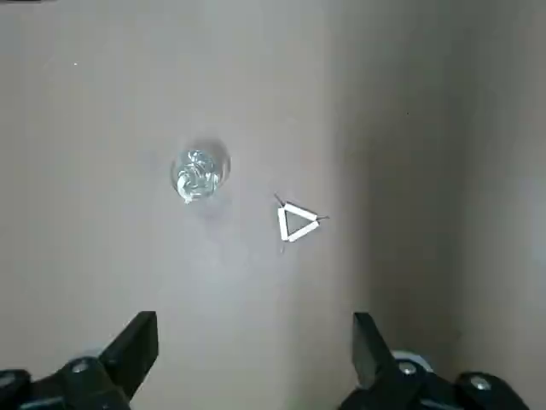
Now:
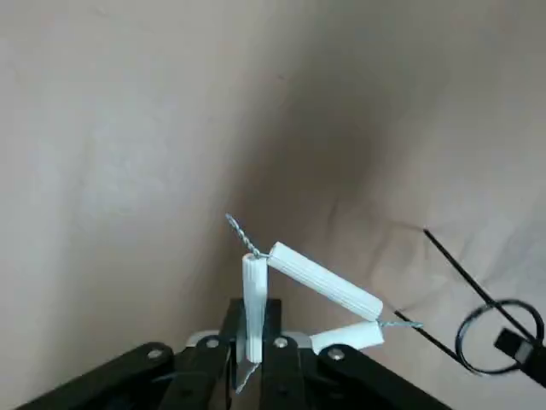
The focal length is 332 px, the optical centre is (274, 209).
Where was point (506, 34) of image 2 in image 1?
out of view
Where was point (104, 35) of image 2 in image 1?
[289, 125]
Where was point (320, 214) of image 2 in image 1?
[458, 193]
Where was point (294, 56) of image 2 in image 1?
[410, 95]
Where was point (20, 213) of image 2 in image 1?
[258, 253]
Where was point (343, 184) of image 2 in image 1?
[468, 166]
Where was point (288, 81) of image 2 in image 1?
[410, 112]
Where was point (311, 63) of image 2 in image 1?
[422, 96]
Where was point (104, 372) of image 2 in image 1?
on the gripper
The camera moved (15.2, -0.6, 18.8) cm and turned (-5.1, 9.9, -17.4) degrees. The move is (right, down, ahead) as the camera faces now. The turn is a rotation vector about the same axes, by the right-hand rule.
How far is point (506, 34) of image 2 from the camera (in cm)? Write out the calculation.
In image 1: out of view, so can't triangulate
Depth by eye ≈ 34.9 cm
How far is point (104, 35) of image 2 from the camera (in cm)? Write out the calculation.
In image 1: (289, 125)
Lens distortion: small
With the camera's turn undone = (289, 125) rotated by (5.1, -9.9, 17.4) degrees = (262, 93)
Shift in x = 262 − 104 = 158 px
Pixels from centre = 262 − 274 = -12 px
Depth = (focal length × move right − pixels from centre × move ahead) ÷ shift = (332 × 15.2 − (-12) × 18.8) ÷ 158 = (5046.4 − (-225.6)) ÷ 158 = 5272 ÷ 158 = 33.4 cm
